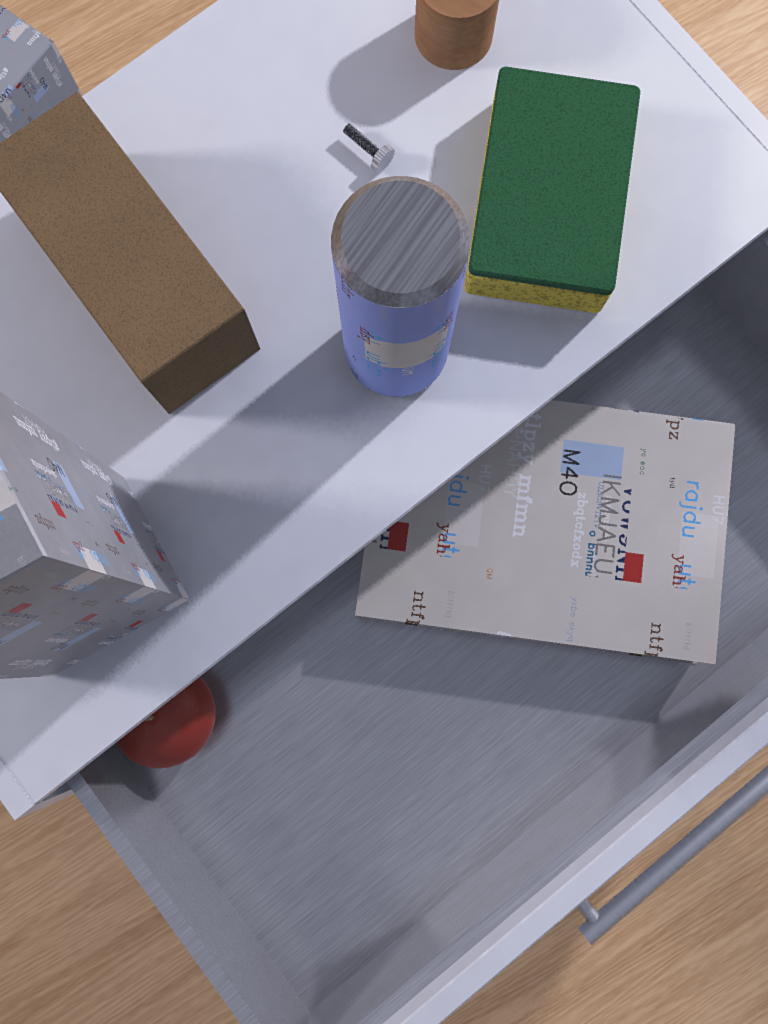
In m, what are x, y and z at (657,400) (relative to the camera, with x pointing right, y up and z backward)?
(0.174, 0.071, -0.611)

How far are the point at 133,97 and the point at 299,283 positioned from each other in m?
0.14

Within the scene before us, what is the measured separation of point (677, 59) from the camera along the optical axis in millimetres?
519

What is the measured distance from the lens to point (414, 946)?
0.52 meters

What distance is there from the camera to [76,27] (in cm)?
92.8

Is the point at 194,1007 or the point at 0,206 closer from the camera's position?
the point at 0,206

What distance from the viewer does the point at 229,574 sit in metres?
0.48

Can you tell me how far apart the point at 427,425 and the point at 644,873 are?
10.54 inches

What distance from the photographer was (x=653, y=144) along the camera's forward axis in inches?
20.14

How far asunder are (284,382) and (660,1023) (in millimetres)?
638

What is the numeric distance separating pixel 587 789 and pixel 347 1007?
0.18 metres

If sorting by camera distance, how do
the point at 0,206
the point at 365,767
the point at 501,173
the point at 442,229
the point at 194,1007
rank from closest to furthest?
1. the point at 442,229
2. the point at 501,173
3. the point at 0,206
4. the point at 365,767
5. the point at 194,1007

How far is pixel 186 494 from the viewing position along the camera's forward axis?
0.48 metres

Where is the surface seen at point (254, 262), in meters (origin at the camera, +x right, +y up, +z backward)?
(-0.068, 0.130, -0.502)

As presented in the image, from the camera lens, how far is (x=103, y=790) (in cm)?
50.8

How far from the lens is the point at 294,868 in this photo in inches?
22.37

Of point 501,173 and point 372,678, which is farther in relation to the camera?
point 372,678
